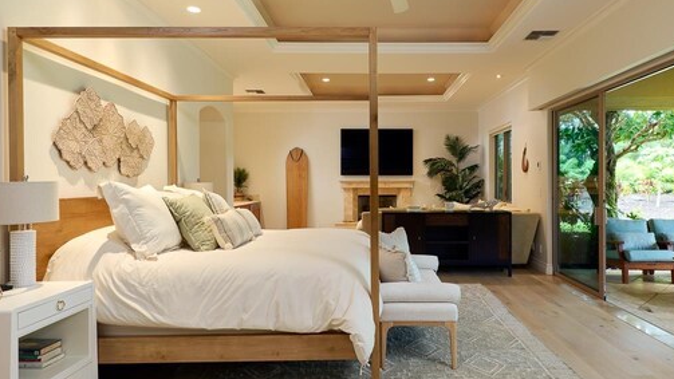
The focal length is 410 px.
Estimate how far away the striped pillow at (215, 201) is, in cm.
345.0
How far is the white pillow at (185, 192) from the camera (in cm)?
365.0
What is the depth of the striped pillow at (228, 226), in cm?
298.2
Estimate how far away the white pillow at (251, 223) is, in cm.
359.7
